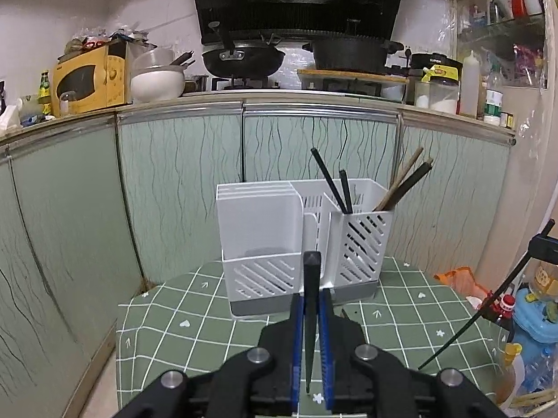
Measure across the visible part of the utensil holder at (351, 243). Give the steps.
Physical size ≈ 23.6 cm
Edges: (222, 251), (388, 235)
Size in the image = √((388 − 222)² + (251 − 235)²) = 167 px
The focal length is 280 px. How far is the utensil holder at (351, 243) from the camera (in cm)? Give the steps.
Depth = focal length × physical size ÷ size in the image = 280 × 23.6 ÷ 167 = 39.6 cm
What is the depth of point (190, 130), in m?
0.721
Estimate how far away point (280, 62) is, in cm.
91.8
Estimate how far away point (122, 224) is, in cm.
81.7
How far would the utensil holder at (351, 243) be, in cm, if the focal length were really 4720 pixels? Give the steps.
Depth = focal length × physical size ÷ size in the image = 4720 × 23.6 ÷ 167 = 667.0 cm
